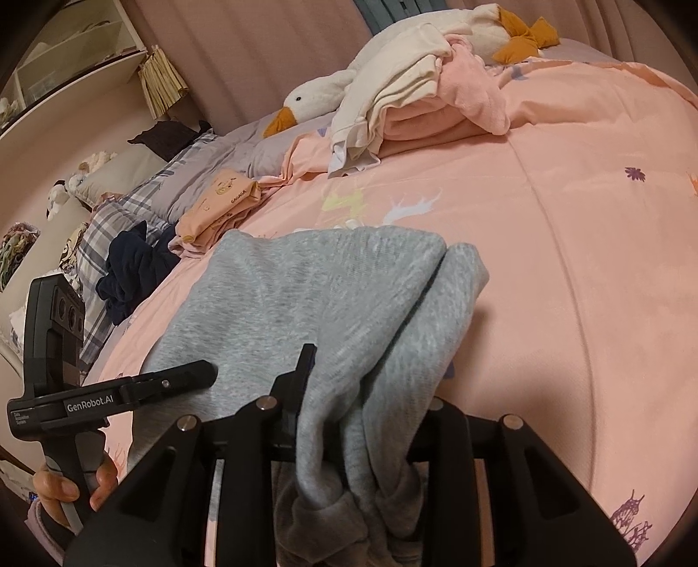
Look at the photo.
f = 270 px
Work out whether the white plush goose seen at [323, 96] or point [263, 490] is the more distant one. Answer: the white plush goose seen at [323, 96]
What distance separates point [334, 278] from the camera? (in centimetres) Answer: 15.8 cm
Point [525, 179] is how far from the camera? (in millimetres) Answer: 205 mm
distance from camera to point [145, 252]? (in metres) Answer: 0.446 m
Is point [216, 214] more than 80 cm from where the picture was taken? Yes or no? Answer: no
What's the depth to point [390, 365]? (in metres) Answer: 0.082 m
